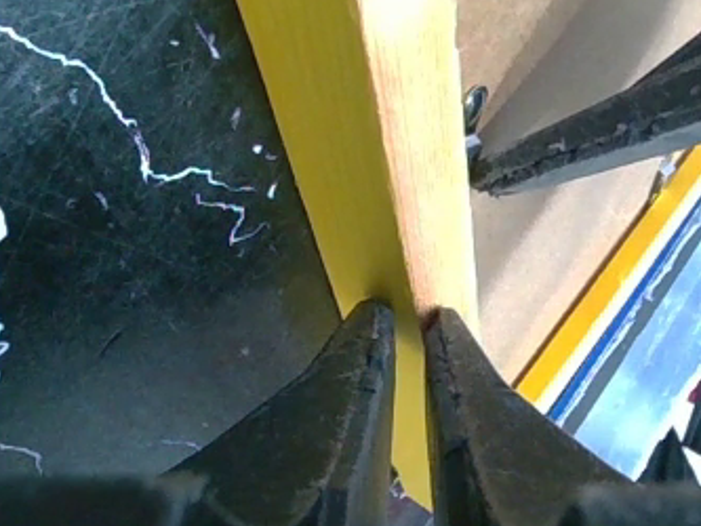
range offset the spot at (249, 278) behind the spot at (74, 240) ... 0.03 meters.
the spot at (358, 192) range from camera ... 0.12 meters.
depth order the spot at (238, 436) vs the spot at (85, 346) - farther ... The spot at (85, 346).
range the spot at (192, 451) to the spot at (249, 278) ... 0.03 meters.
